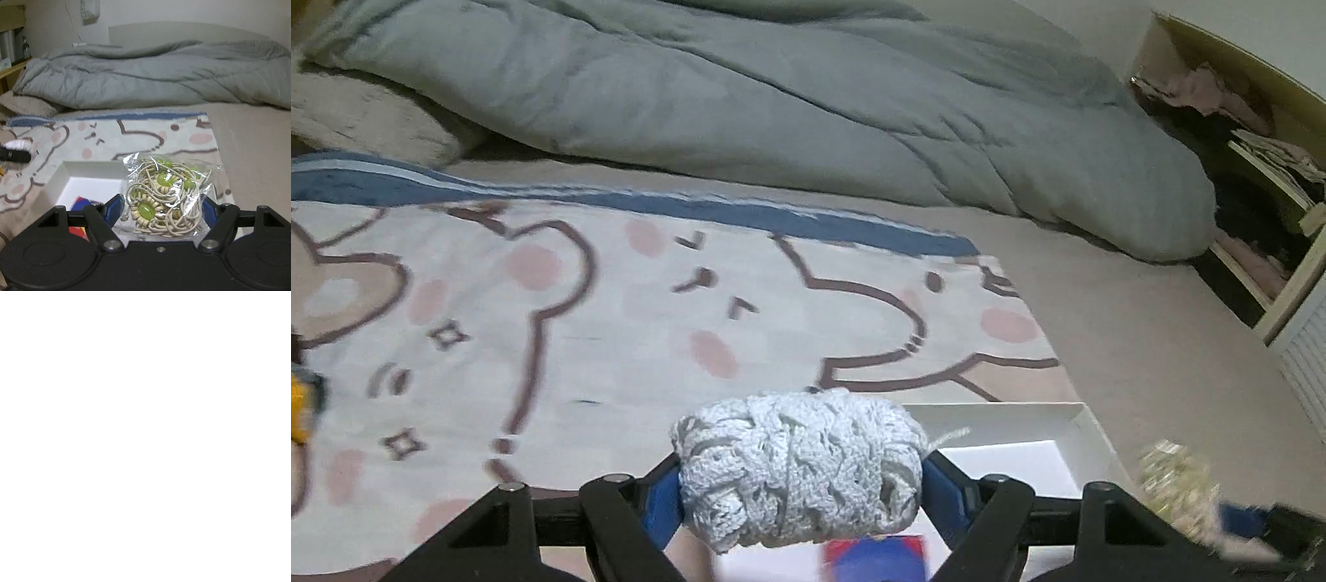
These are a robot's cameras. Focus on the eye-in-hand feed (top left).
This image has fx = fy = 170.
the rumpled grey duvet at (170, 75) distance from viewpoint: 64 centimetres
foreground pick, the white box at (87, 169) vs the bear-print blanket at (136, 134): the white box
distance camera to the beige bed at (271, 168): 32 centimetres
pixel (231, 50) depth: 73 centimetres
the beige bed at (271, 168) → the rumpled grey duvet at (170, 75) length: 51 centimetres
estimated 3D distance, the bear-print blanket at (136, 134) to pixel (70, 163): 20 centimetres
